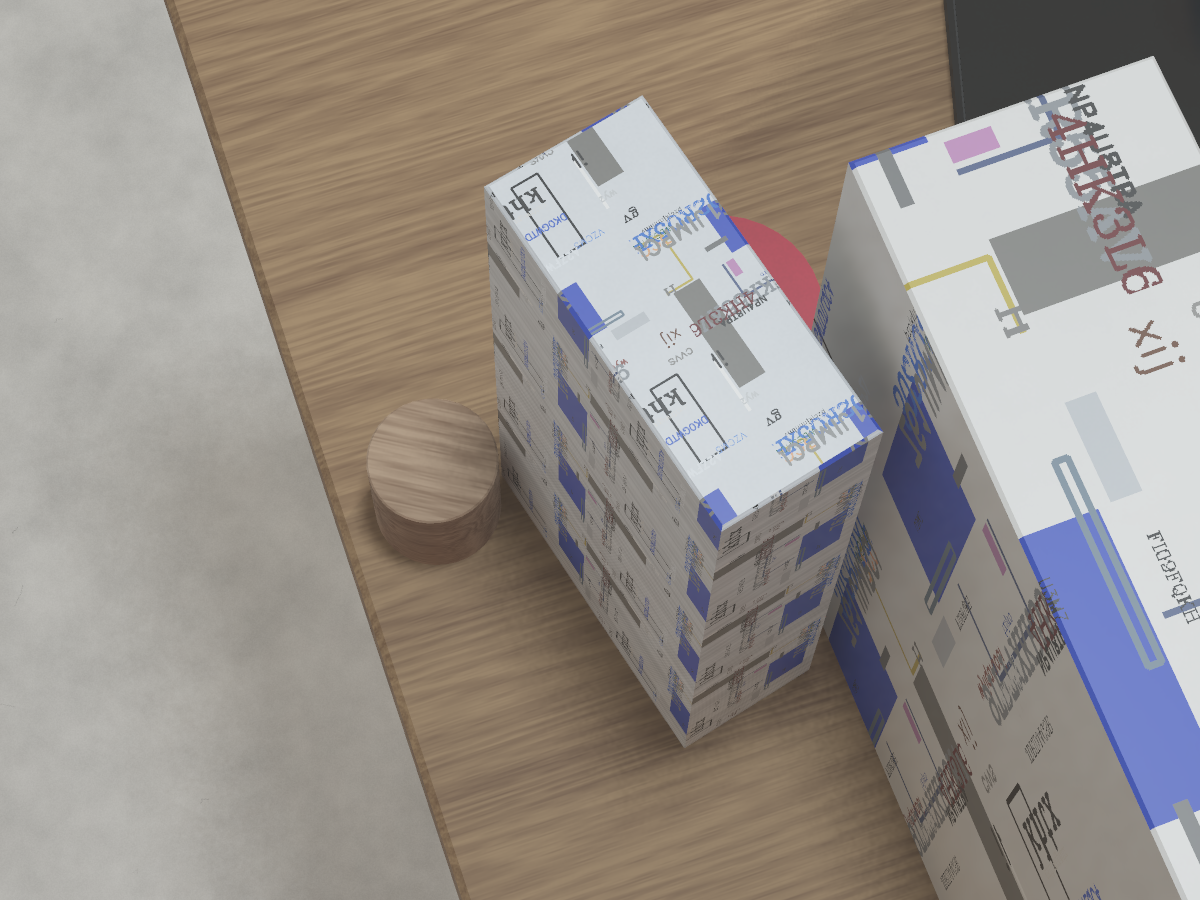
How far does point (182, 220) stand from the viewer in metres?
1.68

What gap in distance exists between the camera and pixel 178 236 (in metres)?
1.68

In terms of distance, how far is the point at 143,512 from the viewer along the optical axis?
162.3 centimetres

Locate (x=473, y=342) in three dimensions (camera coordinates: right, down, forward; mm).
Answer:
(-33, -28, 755)

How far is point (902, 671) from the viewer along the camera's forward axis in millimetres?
656

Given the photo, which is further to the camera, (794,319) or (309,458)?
(309,458)

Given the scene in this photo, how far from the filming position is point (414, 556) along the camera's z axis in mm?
730

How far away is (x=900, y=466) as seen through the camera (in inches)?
23.14

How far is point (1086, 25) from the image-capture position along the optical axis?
77.8 cm

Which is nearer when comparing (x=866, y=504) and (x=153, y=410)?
(x=866, y=504)

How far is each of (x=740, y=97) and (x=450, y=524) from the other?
15.5cm

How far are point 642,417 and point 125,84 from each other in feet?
3.96

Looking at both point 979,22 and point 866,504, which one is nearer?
point 866,504

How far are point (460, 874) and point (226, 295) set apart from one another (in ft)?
3.26

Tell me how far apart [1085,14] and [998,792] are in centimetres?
26.2

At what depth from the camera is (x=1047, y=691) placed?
1.761 feet

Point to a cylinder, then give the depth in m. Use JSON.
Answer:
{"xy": [434, 481], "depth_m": 0.704}

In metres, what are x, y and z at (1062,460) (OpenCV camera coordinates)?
(0.084, 0.002, 0.523)
